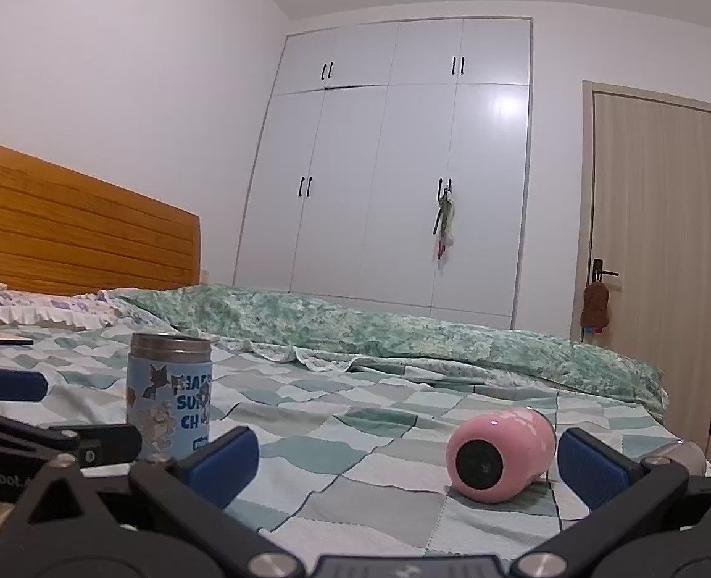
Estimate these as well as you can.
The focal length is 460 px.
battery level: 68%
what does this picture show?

it's a view from a gripper over a bed with a checked cover, with a couple of cup-like containers lying or standing on it and a white wardrobe behind.

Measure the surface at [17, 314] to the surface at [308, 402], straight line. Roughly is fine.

Close to 1.0 meters.

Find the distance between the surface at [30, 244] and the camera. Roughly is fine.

Depth: 1.5 meters.

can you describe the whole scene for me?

this is a bedroom seen from low over a bed with a green, grey and white checked cover and a wooden headboard on the left. a blue printed container stands on the left and a pink one lies on its side to the right, with dark gripper parts along the bottom. behind the bed there's a bunched-up green cover, tall white closet doors and a light wooden door.

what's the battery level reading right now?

68%

